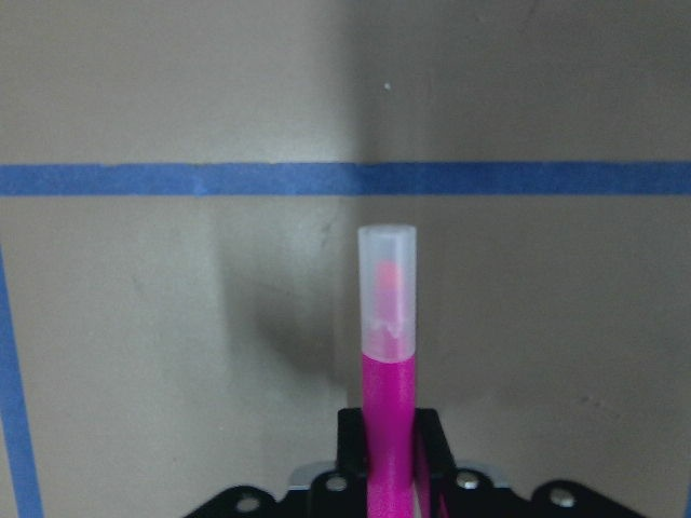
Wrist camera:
further back: pixel column 396, row 93 or pixel column 100, row 481 = pixel column 100, row 481
3D distance between pixel column 100, row 481 and pixel column 294, row 149 (centimetres) = 15
point-to-point distance pixel column 58, row 322–pixel column 105, row 30 (centimetres) = 10
camera range to pixel column 58, row 322 (centimetres) = 18
sensor-to-pixel column 387, row 166 distance (centimetres) = 16
depth to pixel column 105, row 30 (centimetres) = 15
camera-to-pixel column 294, row 149 distance (centimetres) = 16
